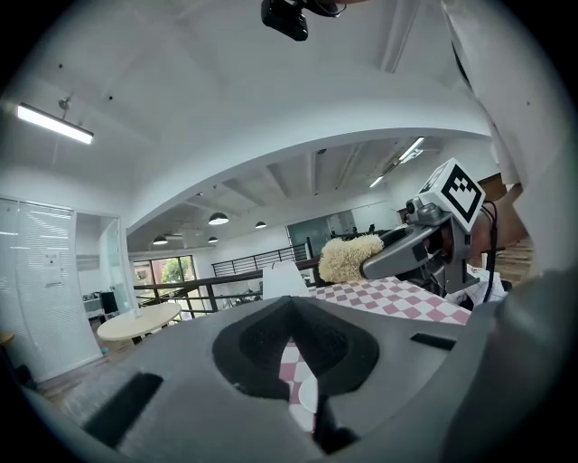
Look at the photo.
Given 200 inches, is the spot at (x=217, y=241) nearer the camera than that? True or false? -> false
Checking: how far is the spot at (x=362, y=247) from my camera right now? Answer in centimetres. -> 15.3 centimetres from the camera.
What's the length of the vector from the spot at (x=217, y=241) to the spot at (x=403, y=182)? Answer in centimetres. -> Estimated: 1089.9 centimetres.
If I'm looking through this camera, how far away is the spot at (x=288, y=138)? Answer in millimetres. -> Its depth is about 1276 millimetres.
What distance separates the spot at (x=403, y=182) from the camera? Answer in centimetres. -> Roughly 563.4 centimetres from the viewpoint.
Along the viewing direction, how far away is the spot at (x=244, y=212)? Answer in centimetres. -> About 745.7 centimetres from the camera.
